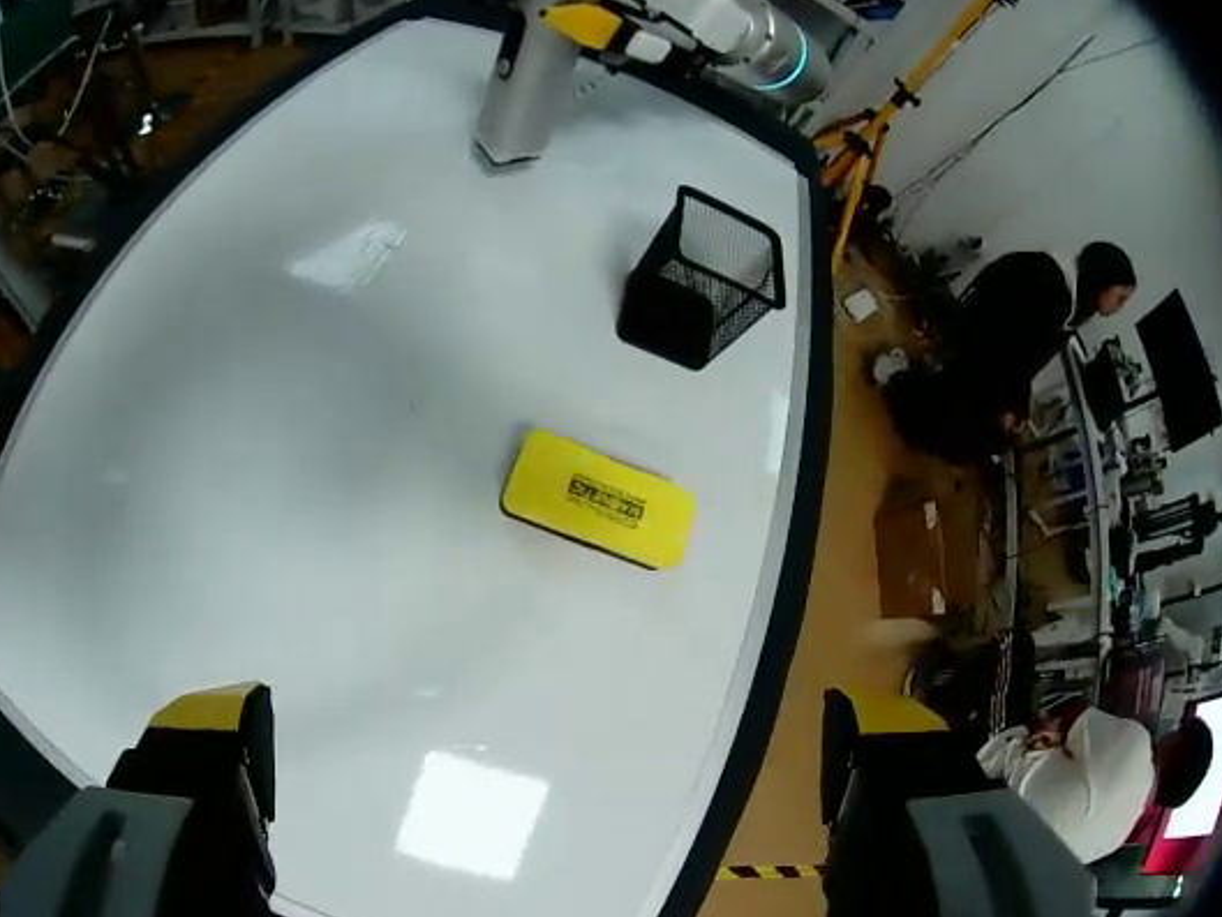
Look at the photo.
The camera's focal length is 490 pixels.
[request] With the gripper camera view in mind, would the eraser be narrower than 2.4 cm? True or false?
[reply] False
[request] To head to the probe, should the eraser move down or up in the image?
[reply] Up
